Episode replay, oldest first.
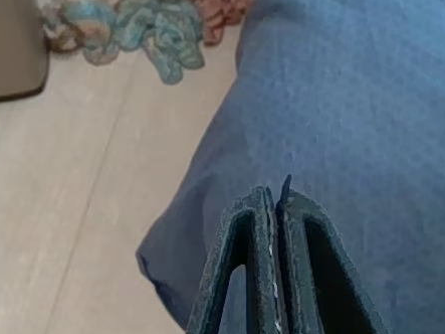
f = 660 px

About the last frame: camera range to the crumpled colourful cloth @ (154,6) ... 4.5 feet
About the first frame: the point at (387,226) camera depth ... 1.2 feet
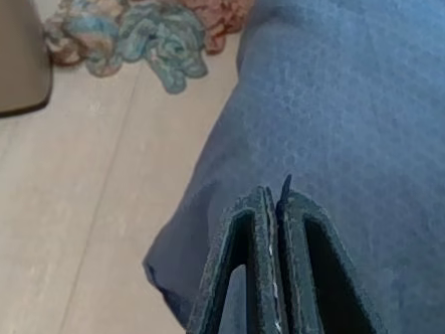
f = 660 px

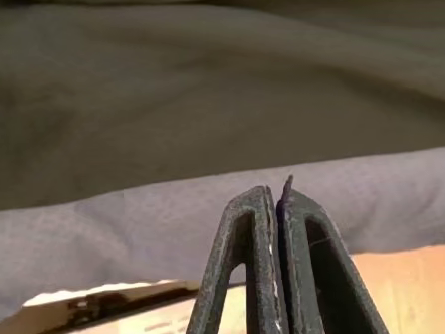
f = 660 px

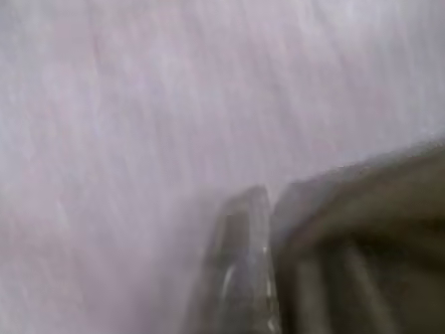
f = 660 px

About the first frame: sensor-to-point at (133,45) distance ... 4.4 feet
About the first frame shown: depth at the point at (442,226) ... 1.2 feet
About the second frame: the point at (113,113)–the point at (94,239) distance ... 1.0 feet
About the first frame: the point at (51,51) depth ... 4.5 feet
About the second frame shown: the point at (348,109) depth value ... 1.2 feet
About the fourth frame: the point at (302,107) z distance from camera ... 0.5 feet
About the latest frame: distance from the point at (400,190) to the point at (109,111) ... 0.2 feet
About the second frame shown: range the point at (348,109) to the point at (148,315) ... 2.3 feet
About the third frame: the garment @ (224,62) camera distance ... 0.9 feet
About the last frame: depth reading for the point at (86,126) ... 0.5 feet
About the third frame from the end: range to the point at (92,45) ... 4.4 feet
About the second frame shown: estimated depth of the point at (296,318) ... 0.3 feet
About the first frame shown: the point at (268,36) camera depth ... 1.4 feet
